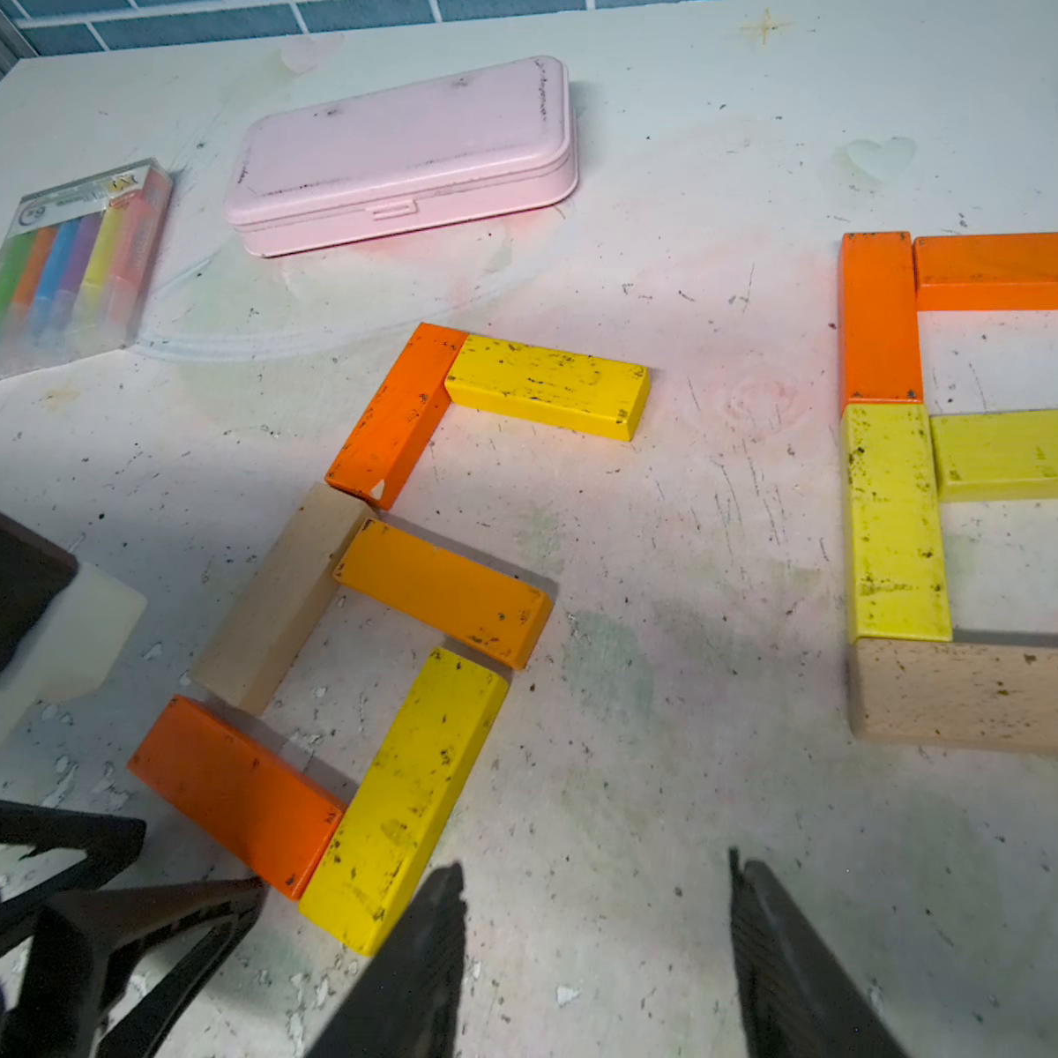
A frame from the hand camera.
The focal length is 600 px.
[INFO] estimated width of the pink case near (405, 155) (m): 0.086
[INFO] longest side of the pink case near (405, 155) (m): 0.201
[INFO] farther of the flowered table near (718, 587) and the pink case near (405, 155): pink case
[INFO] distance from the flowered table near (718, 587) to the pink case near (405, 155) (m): 0.277
